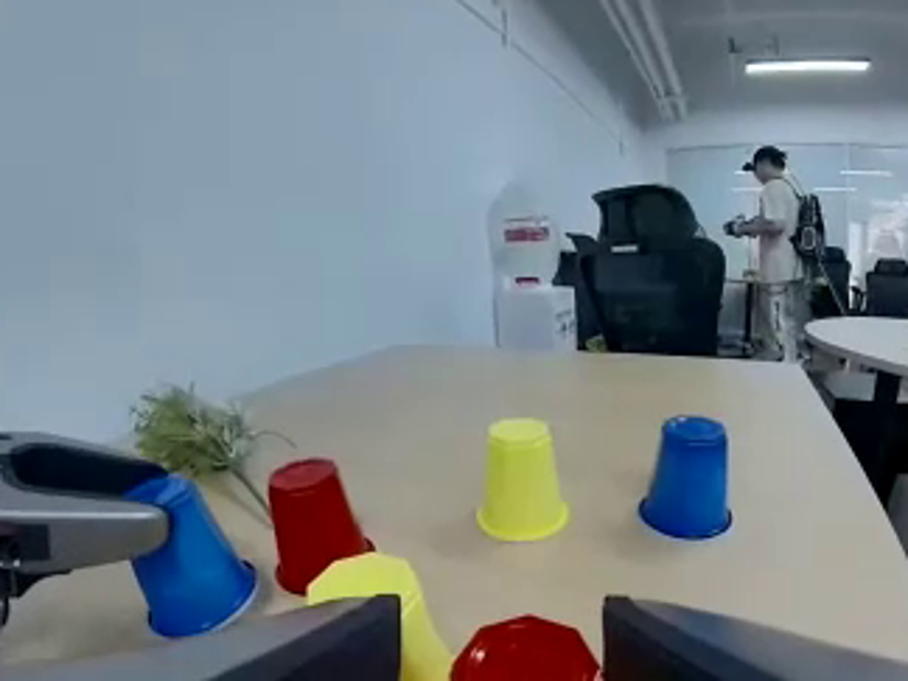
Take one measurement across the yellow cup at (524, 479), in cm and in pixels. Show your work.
Actual size ≈ 5.2 cm
Opposite edges: (486, 479), (556, 479)
Size in pixels = 556 − 486 = 70 px
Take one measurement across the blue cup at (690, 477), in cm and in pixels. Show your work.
Actual size ≈ 5.3 cm
Opposite edges: (654, 477), (727, 477)
Size in pixels = 727 − 654 = 73 px
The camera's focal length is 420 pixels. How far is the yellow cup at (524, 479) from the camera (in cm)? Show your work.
Distance from the camera = focal length × actual size ÷ size in pixels = 420 × 5.2 ÷ 70 = 31.2 cm
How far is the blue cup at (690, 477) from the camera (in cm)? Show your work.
Distance from the camera = focal length × actual size ÷ size in pixels = 420 × 5.3 ÷ 73 = 30.5 cm
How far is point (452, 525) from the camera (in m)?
0.332
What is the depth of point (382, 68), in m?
1.159
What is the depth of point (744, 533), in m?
0.286
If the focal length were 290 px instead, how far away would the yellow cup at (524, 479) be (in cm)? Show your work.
Distance from the camera = focal length × actual size ÷ size in pixels = 290 × 5.2 ÷ 70 = 21.5 cm
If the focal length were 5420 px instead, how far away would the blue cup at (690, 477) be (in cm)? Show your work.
Distance from the camera = focal length × actual size ÷ size in pixels = 5420 × 5.3 ÷ 73 = 393.5 cm
